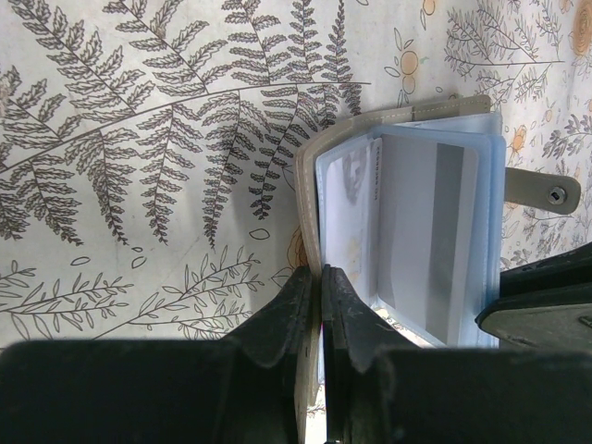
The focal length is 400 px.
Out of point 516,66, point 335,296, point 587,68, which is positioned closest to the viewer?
point 335,296

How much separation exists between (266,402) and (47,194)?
0.097 meters

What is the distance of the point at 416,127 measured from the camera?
0.525ft

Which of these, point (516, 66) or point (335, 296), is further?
point (516, 66)

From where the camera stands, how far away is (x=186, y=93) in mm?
131

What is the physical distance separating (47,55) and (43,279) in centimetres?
6.2

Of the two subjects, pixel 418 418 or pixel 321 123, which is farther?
pixel 321 123

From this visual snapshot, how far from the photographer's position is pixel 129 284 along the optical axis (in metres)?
0.134

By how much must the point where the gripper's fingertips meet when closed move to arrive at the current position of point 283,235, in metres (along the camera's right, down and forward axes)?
(-0.014, -0.015, 0.018)

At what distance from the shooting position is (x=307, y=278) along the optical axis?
4.95 inches

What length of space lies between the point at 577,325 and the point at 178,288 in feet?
0.470

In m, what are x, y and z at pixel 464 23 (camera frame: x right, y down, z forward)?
(0.090, -0.106, 0.206)

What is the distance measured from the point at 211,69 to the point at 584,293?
0.149 meters

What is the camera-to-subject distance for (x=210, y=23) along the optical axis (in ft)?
0.428

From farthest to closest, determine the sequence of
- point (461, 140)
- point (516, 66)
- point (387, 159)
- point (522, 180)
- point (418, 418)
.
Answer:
point (516, 66), point (522, 180), point (387, 159), point (461, 140), point (418, 418)

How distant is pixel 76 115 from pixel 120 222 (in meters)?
0.033

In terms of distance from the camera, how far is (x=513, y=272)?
0.151 meters

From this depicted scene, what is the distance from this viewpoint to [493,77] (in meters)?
0.233

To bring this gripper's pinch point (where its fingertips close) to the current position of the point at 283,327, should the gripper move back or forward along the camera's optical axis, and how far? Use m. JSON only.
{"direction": "back", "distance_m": 0.063}

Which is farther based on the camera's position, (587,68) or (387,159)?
(587,68)

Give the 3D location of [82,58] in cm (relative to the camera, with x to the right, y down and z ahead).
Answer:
(-5.8, -4.5, 11.3)

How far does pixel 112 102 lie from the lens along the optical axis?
119mm

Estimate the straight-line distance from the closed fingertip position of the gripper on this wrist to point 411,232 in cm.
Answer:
4.4

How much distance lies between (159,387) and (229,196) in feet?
0.393

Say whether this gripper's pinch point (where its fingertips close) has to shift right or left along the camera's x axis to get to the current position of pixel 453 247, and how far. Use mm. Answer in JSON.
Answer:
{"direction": "right", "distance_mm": 50}

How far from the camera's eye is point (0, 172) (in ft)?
0.356

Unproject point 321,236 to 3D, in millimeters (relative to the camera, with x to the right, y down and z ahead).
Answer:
(9, 5, 137)
